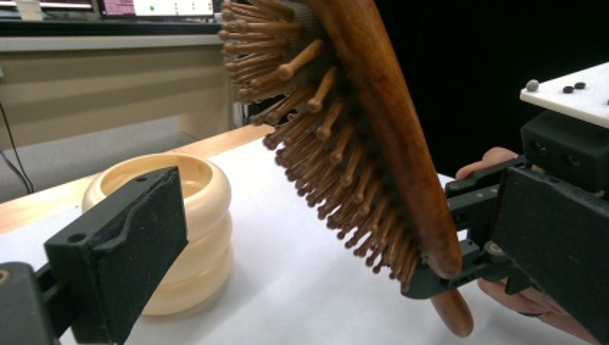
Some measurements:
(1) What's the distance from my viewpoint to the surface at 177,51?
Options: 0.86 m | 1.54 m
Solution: 1.54 m
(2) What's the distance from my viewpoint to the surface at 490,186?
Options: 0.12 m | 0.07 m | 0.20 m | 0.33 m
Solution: 0.20 m
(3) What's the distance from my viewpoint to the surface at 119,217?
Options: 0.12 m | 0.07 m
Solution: 0.07 m
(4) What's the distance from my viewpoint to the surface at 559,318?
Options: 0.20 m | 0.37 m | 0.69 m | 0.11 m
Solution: 0.20 m
